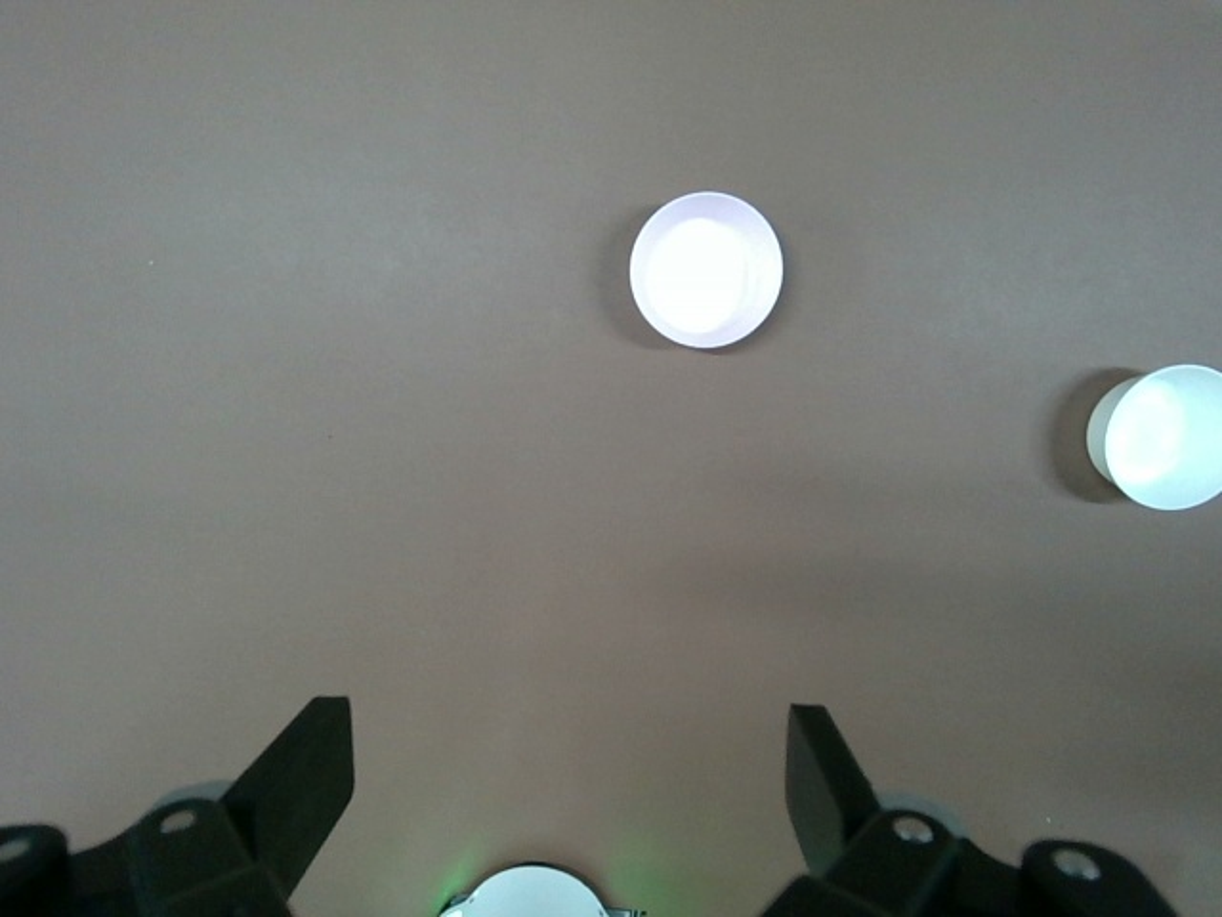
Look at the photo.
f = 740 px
The width of the pink bowl at pixel (x=707, y=270) is 5.0 inches.
The pink bowl at pixel (x=707, y=270) lies at a distance from the white bowl at pixel (x=1161, y=438) of about 16.2 inches.
